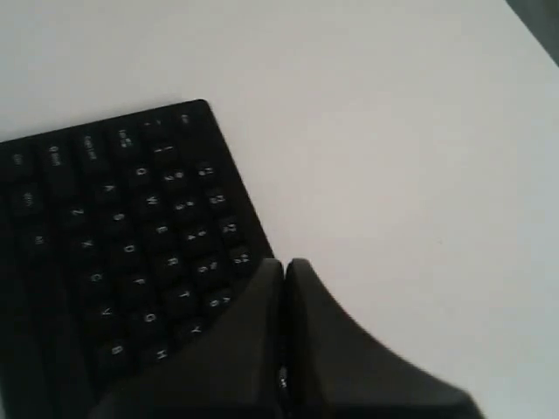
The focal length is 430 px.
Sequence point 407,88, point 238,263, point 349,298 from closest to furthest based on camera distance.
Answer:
1. point 238,263
2. point 349,298
3. point 407,88

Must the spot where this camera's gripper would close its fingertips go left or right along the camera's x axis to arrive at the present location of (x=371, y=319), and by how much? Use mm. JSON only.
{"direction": "right", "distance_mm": 56}

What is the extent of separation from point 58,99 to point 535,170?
36.0 cm

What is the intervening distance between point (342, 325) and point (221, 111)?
24.4 centimetres

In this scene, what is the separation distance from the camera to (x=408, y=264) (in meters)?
0.291

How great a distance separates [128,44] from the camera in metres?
0.308

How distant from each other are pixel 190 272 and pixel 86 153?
92 millimetres

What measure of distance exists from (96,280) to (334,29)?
0.873 ft

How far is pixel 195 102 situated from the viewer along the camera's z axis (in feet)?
0.917

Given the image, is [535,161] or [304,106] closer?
[304,106]

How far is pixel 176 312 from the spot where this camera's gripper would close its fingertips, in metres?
0.120

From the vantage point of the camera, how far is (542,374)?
283 mm

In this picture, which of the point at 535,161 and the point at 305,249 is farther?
the point at 535,161

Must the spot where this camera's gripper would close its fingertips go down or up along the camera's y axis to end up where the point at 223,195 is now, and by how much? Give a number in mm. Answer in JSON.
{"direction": "up", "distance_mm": 32}

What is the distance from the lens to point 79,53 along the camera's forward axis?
0.971ft

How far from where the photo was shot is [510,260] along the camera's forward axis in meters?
0.312

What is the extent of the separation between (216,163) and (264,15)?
6.01 inches

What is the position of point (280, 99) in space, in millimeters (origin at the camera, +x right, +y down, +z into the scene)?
(1, -68, 320)

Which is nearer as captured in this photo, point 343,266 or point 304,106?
point 343,266

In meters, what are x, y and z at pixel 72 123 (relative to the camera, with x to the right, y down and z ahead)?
(-0.131, -0.043, 0.275)

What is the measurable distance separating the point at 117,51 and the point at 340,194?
185mm

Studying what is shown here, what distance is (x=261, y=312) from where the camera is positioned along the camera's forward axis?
0.085 m

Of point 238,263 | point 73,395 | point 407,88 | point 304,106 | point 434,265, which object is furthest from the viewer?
point 407,88

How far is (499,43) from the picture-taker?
0.402 meters

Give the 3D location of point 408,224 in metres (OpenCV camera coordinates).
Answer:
(0.091, 0.023, 0.303)

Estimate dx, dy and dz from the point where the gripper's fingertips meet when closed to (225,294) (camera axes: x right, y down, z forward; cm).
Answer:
(-3.0, 2.2, 11.1)

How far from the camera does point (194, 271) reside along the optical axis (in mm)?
232
